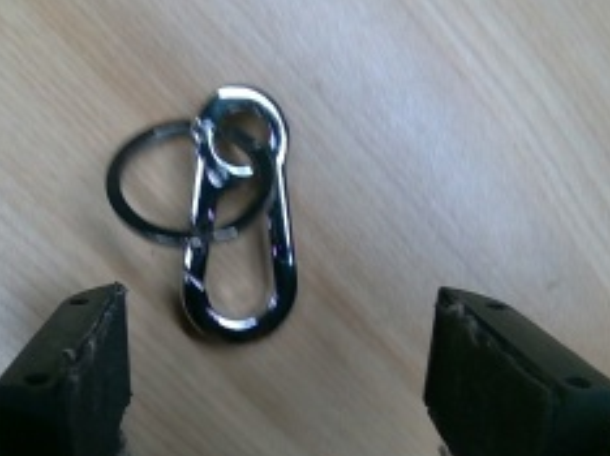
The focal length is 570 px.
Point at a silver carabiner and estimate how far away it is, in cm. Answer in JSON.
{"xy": [235, 100], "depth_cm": 10.9}
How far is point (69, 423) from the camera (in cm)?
6.7
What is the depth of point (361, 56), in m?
0.113
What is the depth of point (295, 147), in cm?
11.4
